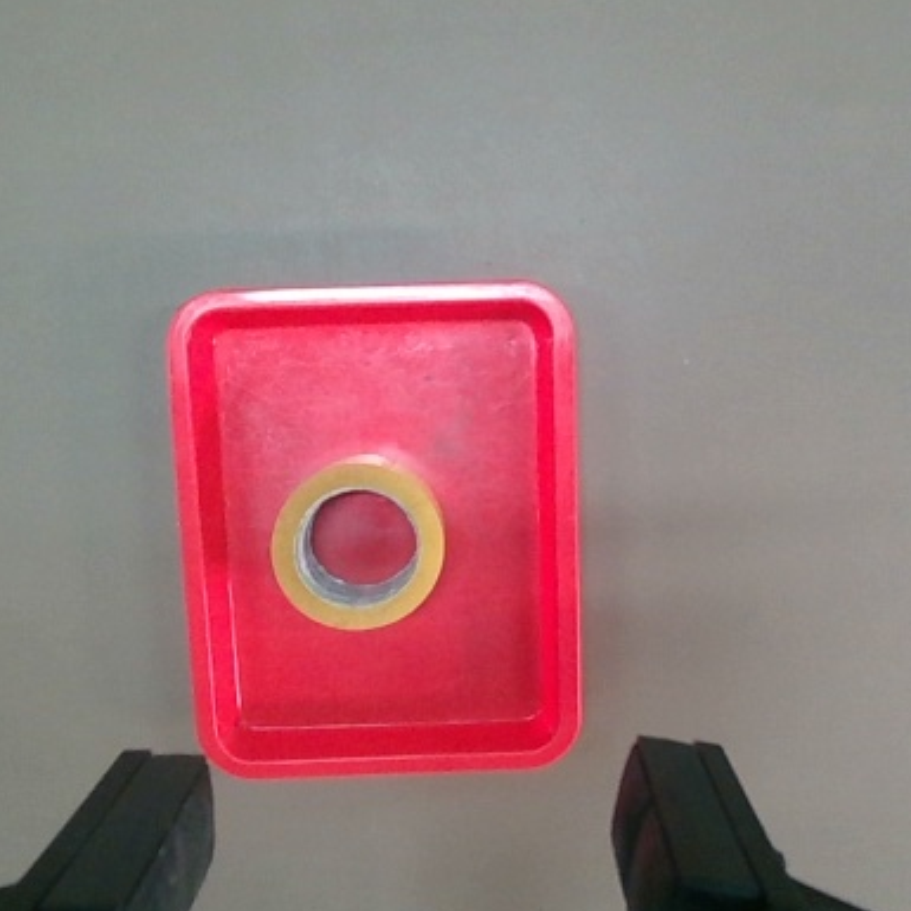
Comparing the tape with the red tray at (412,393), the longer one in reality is the red tray.
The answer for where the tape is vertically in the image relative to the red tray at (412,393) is down.
